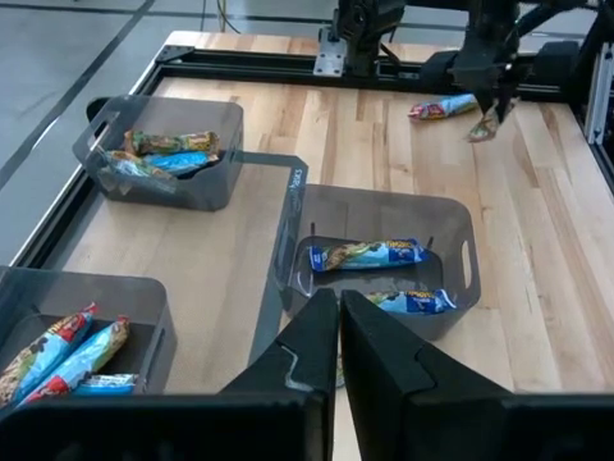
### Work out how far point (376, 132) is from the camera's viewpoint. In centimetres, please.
65.7 centimeters

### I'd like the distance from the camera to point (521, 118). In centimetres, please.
68.4 centimeters

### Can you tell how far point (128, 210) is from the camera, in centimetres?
54.7 centimeters

